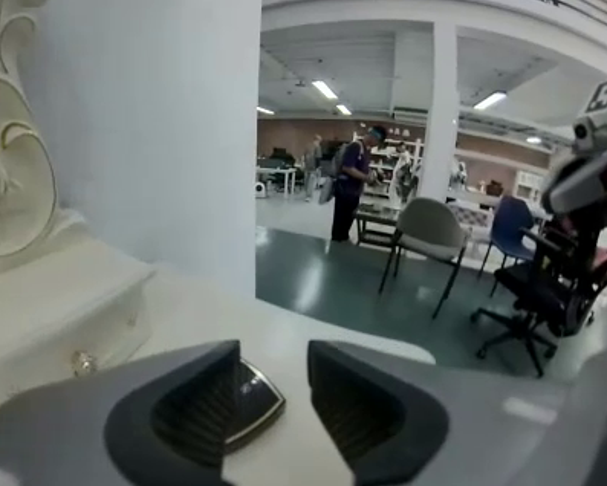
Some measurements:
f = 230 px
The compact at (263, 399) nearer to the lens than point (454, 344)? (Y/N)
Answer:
Y
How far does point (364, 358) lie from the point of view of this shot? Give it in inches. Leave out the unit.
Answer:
3.1
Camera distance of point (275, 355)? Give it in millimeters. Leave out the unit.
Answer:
240
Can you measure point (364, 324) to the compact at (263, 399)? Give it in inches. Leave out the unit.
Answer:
58.0
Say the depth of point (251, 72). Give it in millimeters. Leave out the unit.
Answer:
553
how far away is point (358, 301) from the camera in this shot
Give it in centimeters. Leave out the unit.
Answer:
175.7
